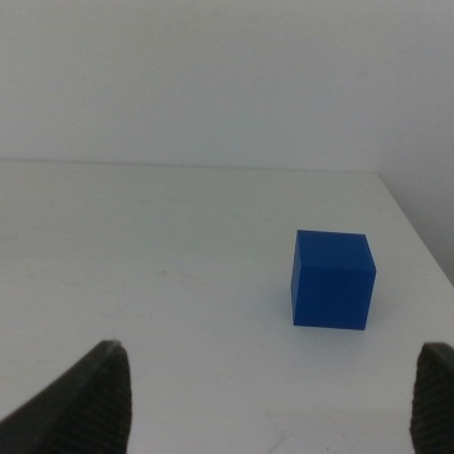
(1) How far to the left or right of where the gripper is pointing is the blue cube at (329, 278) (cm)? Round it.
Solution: Close to 5 centimetres to the right.
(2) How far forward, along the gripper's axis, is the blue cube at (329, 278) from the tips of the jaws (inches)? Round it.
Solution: Close to 9 inches.
